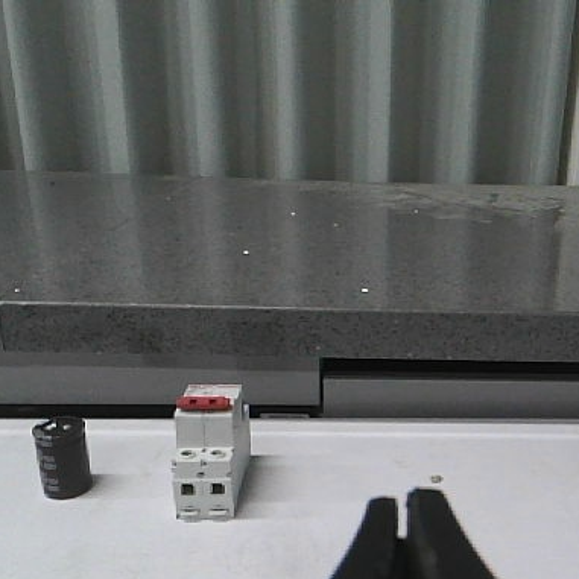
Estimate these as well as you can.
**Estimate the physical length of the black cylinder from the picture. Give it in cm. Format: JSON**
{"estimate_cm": 5.3}

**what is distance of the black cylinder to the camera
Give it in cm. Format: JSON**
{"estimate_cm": 47.1}

